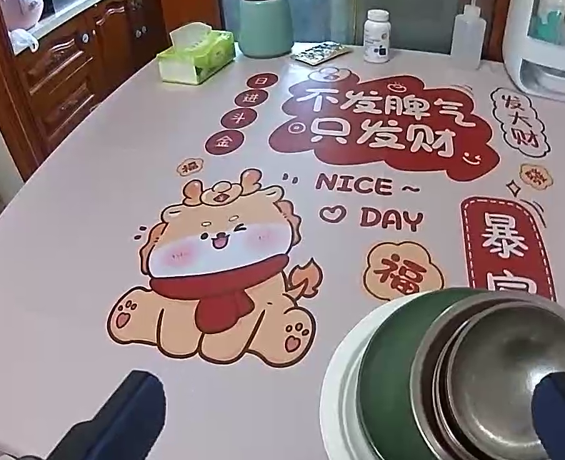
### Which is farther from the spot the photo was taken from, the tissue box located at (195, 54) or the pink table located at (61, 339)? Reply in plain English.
The tissue box sits farther back.

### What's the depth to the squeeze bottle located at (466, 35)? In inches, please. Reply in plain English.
About 28.5 inches from the camera.

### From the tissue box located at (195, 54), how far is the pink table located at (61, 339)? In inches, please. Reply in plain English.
Close to 22.0 inches.

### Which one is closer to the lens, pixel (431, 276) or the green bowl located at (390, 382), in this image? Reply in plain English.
The green bowl located at (390, 382) is in front.

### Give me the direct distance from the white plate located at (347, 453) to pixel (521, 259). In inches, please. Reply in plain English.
About 11.2 inches, straight-line.

